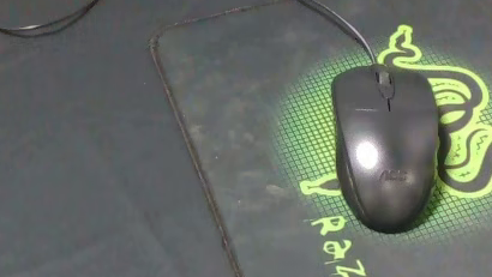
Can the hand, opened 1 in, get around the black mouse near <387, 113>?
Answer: no
